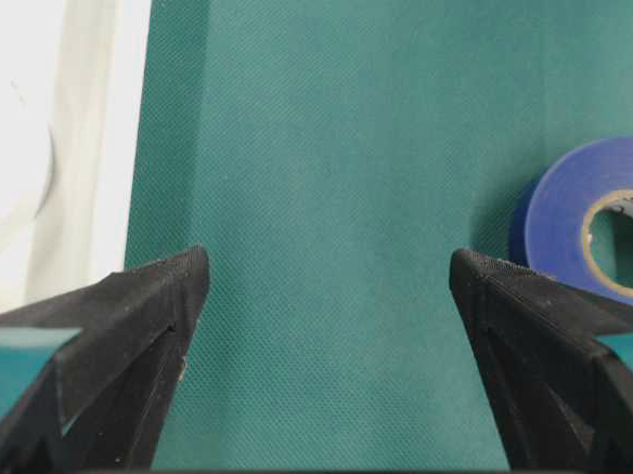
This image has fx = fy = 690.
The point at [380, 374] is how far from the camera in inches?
~9.2 inches.
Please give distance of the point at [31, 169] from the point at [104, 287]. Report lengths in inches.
~5.0 inches.
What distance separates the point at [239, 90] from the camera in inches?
~9.8 inches.
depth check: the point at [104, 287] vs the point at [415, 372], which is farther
The point at [415, 372].
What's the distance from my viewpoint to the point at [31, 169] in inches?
~9.3 inches.
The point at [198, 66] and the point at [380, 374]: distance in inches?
~5.0 inches.
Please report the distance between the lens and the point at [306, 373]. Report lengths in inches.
~9.1 inches.
